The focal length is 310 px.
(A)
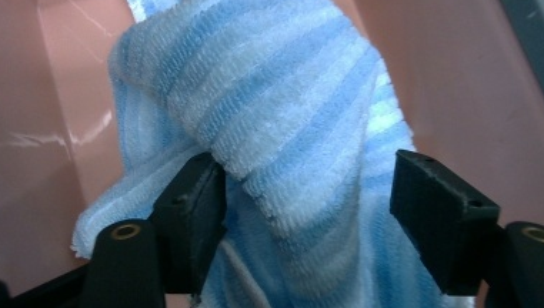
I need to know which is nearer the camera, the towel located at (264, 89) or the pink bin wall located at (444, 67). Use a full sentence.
The towel located at (264, 89) and the pink bin wall located at (444, 67) differ in depth, and the closer of them is the towel.
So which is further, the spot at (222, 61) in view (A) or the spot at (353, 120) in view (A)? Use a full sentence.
Of the spot at (222, 61) in view (A) and the spot at (353, 120) in view (A), the more remote from the camera is the spot at (353, 120) in view (A).
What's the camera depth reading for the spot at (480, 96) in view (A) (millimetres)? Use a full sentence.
Seen from the camera, the spot at (480, 96) in view (A) lies at a depth of 131 mm.
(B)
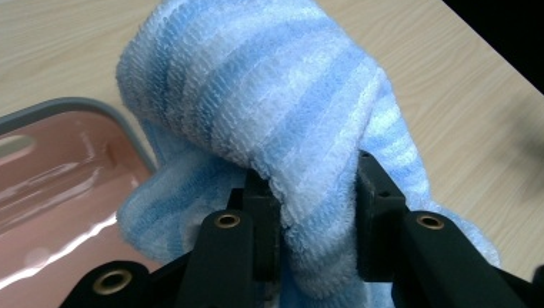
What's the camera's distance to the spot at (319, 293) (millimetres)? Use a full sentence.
The spot at (319, 293) appears at a camera distance of 84 mm.
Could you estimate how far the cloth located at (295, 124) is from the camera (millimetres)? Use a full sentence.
In this image, the depth of the cloth located at (295, 124) is roughly 81 mm.
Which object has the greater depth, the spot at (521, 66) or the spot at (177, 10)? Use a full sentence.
Depth comparison of the spot at (521, 66) and the spot at (177, 10): the farther is the spot at (521, 66).
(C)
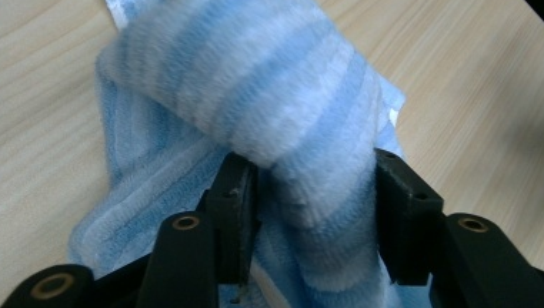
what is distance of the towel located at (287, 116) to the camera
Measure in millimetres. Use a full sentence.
Relative to the camera, the towel located at (287, 116) sits at a depth of 81 mm.
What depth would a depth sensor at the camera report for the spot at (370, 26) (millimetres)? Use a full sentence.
The camera sees the spot at (370, 26) at a depth of 214 mm.
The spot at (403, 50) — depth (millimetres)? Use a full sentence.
In this image, the depth of the spot at (403, 50) is roughly 217 mm.
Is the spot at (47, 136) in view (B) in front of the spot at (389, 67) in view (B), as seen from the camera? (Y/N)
Y
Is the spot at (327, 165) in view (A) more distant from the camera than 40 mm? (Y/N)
Y
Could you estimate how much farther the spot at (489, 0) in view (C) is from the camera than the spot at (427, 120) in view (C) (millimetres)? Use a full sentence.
The extra depth of the spot at (489, 0) in view (C) over the spot at (427, 120) in view (C) is 51 mm.
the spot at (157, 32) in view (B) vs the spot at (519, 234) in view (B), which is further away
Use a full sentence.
Given the spot at (157, 32) in view (B) and the spot at (519, 234) in view (B), the farther one from the lens is the spot at (519, 234) in view (B).
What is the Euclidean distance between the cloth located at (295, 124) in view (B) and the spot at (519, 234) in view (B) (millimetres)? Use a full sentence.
A straight line from the cloth located at (295, 124) in view (B) to the spot at (519, 234) in view (B) would be 398 mm long.
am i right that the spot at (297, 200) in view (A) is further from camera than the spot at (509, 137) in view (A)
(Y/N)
N
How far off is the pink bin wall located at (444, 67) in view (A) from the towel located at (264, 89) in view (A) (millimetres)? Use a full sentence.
The vector from the towel located at (264, 89) in view (A) to the pink bin wall located at (444, 67) in view (A) has a length of 102 mm.
